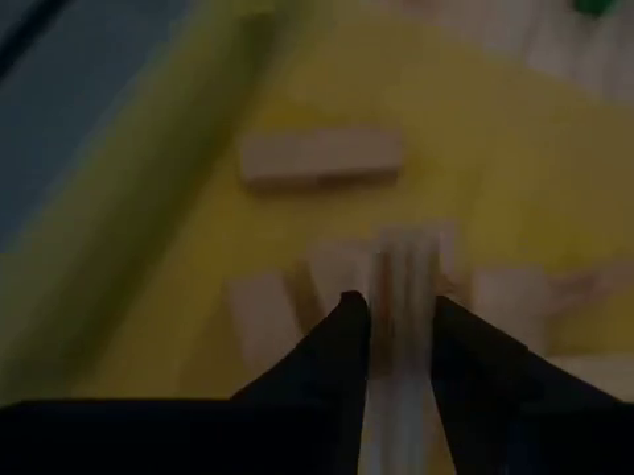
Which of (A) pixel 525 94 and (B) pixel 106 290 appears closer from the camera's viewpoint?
(B) pixel 106 290

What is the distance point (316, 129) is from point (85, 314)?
0.124 m

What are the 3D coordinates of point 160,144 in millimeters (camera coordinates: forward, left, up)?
(178, 62, 37)

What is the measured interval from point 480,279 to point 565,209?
7.5 cm

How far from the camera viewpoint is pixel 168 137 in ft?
0.595

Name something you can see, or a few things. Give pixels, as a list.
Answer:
- tan wooden block (399,283)

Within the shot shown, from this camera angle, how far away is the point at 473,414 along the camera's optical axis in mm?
75

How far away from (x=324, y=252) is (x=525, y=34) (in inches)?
7.28

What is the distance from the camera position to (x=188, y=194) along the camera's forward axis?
0.674ft

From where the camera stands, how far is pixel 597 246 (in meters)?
0.198

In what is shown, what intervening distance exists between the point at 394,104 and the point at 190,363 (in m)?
0.162

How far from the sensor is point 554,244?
7.84 inches

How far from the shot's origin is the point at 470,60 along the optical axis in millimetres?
237

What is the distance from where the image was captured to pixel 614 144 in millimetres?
217

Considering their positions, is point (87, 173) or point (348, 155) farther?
point (348, 155)

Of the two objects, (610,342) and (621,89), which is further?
(621,89)

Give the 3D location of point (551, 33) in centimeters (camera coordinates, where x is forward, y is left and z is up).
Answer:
(24.3, -14.1, 12.3)

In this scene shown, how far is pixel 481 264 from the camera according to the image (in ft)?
0.646
